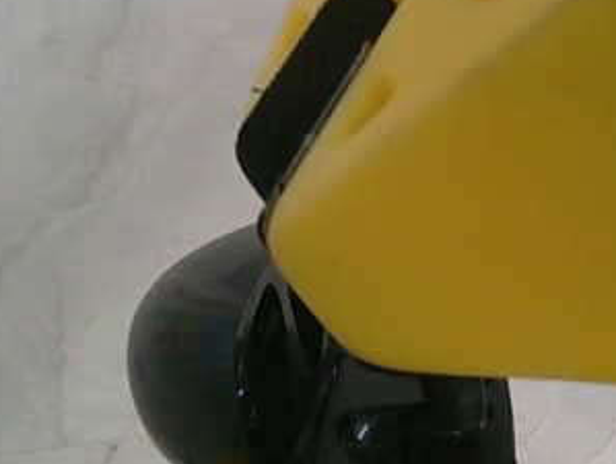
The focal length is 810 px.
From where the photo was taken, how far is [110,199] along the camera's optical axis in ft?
1.219

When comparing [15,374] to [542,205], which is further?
[15,374]

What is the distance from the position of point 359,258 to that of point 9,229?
0.319m

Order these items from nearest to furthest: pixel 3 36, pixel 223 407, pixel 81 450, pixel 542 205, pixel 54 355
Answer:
pixel 542 205 → pixel 223 407 → pixel 81 450 → pixel 54 355 → pixel 3 36

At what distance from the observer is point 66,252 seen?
347 millimetres

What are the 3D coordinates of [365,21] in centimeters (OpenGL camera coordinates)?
(0.5, 1.8, -7.1)

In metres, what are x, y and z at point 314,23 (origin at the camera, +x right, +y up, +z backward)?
(0.001, 0.018, -0.070)

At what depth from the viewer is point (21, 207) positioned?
35.8cm

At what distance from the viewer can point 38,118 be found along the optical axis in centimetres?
39.6

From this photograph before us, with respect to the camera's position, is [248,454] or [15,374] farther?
[15,374]

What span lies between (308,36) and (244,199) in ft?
1.048

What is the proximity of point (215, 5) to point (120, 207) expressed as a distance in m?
0.179

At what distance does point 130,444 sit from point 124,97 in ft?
0.633

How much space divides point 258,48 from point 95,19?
0.089 metres

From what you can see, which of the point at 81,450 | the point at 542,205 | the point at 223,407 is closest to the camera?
the point at 542,205

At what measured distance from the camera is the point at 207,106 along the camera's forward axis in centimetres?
42.9

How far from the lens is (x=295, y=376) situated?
7.8 centimetres

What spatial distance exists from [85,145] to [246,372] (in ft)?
1.118

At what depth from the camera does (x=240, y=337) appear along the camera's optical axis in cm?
6.9

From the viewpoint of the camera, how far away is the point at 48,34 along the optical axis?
441mm

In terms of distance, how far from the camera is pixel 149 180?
38.3 centimetres

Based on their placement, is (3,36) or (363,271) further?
(3,36)

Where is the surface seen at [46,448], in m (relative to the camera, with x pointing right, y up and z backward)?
(-0.088, -0.074, -0.287)
